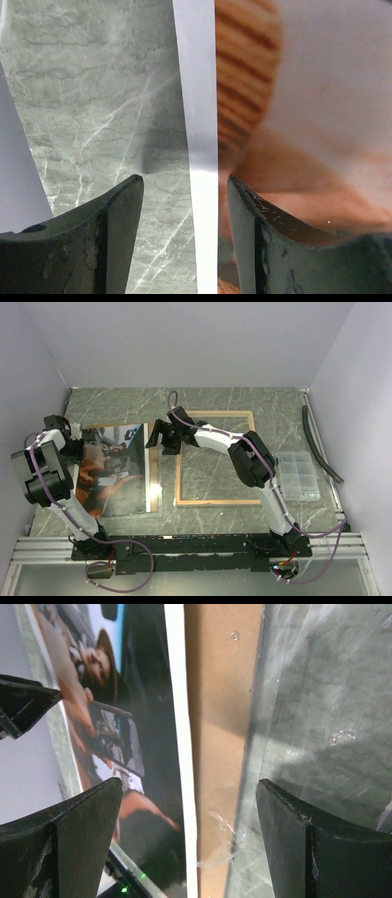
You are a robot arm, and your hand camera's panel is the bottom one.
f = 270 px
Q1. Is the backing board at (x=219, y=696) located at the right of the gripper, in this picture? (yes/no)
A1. yes

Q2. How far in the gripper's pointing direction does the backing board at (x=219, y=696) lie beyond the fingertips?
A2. 45 mm

